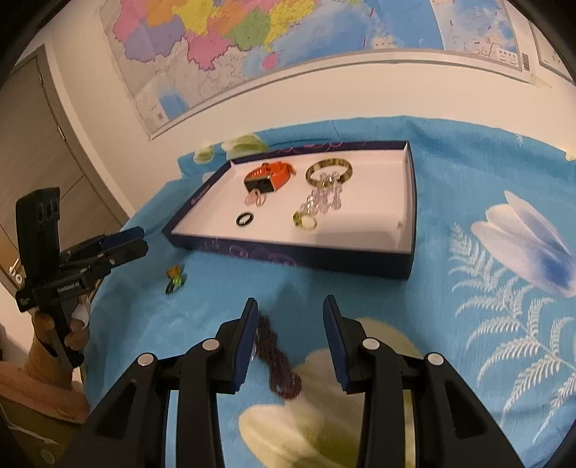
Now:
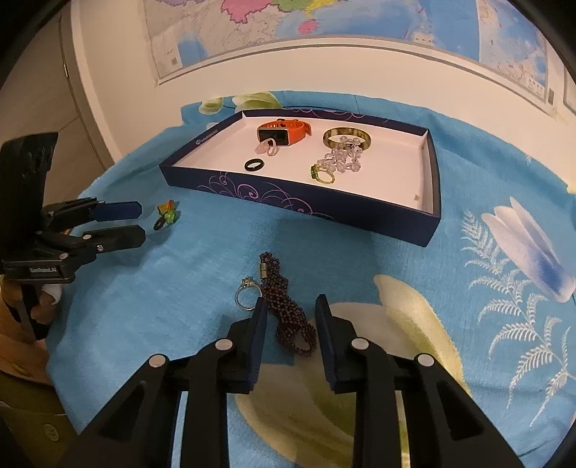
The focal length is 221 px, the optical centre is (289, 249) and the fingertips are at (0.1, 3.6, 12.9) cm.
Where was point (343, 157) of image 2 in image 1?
[324, 196]
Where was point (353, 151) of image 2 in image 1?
[333, 188]
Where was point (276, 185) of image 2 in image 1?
[261, 246]
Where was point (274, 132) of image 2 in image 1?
[259, 181]
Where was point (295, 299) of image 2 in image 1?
[283, 351]
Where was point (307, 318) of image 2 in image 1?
[294, 366]
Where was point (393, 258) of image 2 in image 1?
[374, 299]
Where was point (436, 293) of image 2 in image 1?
[419, 327]
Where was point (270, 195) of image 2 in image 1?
[258, 252]
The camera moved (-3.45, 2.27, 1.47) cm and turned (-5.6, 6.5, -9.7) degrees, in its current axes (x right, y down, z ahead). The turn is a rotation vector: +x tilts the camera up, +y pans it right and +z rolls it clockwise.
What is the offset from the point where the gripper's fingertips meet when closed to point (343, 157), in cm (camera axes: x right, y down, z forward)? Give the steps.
Match in image 1: (324, 196)
Lens distortion: too large to triangulate
Depth by eye ≈ 21.3 cm
Right of the camera ≈ 5.7 cm
Down from the camera ≈ -9.6 cm
Offset = (right, down, depth) − fingertips = (5.7, -9.6, 21.3) − (0.1, 3.6, 12.9) = (5.6, -13.2, 8.4) cm
Would the fingertips close on that exact spot? no
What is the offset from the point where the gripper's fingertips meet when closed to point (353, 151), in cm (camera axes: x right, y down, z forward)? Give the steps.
Match in image 1: (333, 188)
Lens distortion: too large to triangulate
Depth by eye ≈ 21.3 cm
Right of the camera ≈ 6.9 cm
Down from the camera ≈ -10.5 cm
Offset = (right, down, depth) − fingertips = (6.9, -10.5, 21.3) − (0.1, 3.6, 12.9) = (6.8, -14.1, 8.4) cm
Would the fingertips close on that exact spot? no
